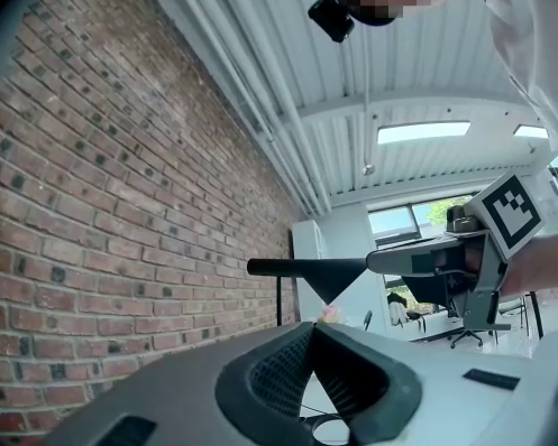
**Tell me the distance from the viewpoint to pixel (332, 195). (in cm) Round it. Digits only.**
334

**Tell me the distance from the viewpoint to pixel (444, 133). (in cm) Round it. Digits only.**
129

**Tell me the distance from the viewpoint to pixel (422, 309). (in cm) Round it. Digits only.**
210

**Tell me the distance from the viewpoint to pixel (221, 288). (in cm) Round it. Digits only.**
83

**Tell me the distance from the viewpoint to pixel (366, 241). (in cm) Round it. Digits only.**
278

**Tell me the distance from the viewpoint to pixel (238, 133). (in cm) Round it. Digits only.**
135

